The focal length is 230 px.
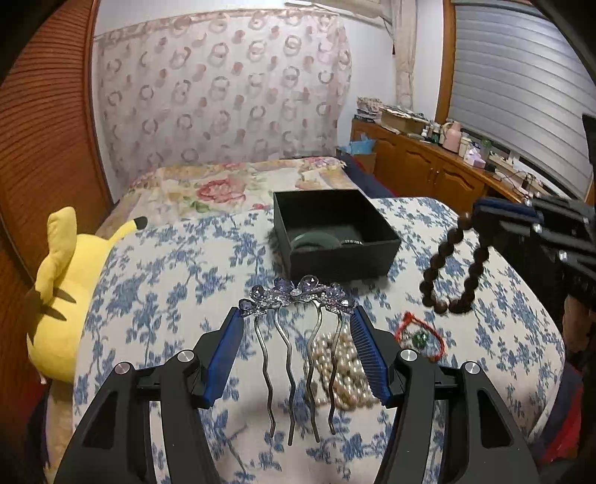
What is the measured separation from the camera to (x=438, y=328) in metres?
0.214

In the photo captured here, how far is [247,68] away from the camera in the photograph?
1.434 meters

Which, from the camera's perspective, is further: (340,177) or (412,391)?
(340,177)

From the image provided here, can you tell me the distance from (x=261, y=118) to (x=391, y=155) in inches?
45.93

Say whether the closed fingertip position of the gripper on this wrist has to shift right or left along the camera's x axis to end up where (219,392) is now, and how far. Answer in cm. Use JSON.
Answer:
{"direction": "left", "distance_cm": 2.9}

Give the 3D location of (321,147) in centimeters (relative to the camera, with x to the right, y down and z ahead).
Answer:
(23.6, -104.8, 209.8)

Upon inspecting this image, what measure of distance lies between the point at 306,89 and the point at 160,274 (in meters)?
2.093

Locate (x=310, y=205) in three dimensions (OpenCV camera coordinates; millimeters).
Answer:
(19, -69, 326)

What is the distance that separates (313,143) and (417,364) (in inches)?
89.72

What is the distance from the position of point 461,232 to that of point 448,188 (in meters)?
1.447

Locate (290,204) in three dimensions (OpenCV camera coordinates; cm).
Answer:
(-1.0, -6.8, 31.8)

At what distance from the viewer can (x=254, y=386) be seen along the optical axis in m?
0.169

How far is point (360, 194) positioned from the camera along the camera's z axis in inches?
12.63

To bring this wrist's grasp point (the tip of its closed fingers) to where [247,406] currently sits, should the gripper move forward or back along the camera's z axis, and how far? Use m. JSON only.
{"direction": "forward", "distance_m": 0.024}

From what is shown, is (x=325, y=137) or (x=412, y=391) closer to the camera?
(x=412, y=391)

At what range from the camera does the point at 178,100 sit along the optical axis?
140.6cm

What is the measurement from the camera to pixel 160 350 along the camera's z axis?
0.595 ft

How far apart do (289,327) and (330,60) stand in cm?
228.1

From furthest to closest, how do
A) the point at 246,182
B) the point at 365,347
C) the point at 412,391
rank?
the point at 246,182, the point at 365,347, the point at 412,391

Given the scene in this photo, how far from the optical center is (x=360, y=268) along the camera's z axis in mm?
255

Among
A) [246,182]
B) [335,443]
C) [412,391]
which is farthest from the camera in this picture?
[246,182]

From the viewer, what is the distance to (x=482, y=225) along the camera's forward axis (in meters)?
0.114

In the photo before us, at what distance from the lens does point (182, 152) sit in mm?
1711

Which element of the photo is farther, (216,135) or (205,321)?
(216,135)

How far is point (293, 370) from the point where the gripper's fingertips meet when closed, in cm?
8.6

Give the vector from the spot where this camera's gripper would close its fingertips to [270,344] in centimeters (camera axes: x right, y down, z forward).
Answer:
(-2.4, 5.0, 7.1)

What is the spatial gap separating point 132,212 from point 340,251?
97.2cm
